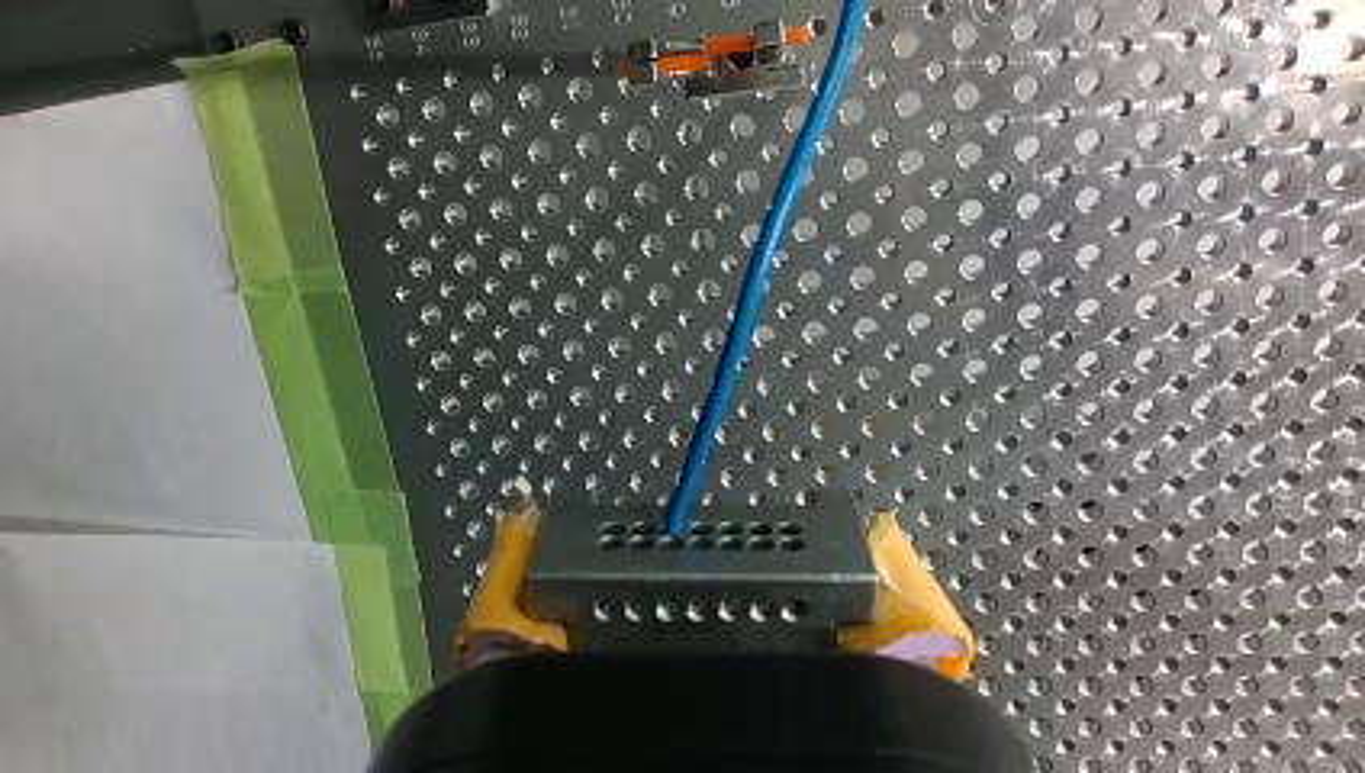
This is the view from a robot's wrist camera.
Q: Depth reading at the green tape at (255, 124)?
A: The range from the camera to the green tape at (255, 124) is 15.6 in.
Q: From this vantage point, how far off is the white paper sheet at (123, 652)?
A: The white paper sheet at (123, 652) appears at a camera distance of 20.3 in.
